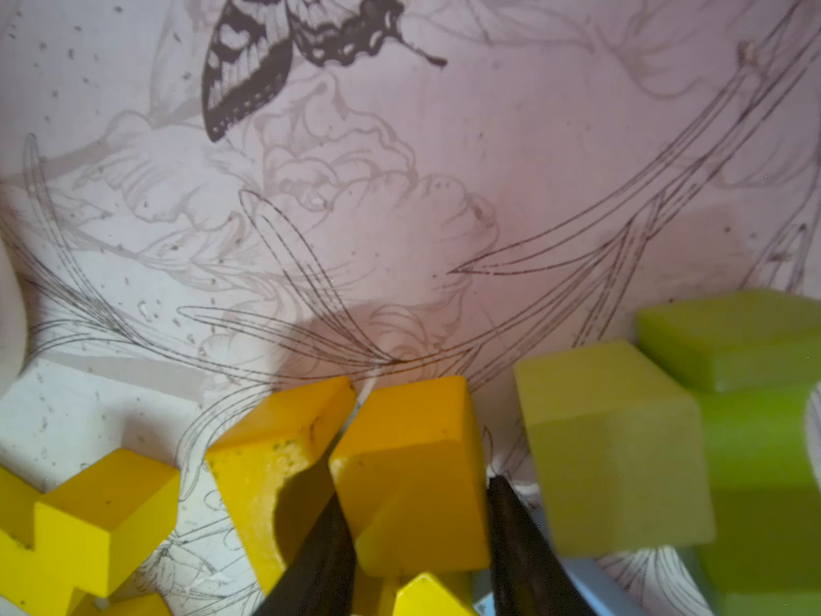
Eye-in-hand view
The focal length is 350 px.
To face the yellow cube at (408, 467) head-on, the hand should translate three millimetres left and twenty-five millimetres up.
From the fingertips, the distance to the yellow arch block at (100, 522) comes to ninety-four millimetres.
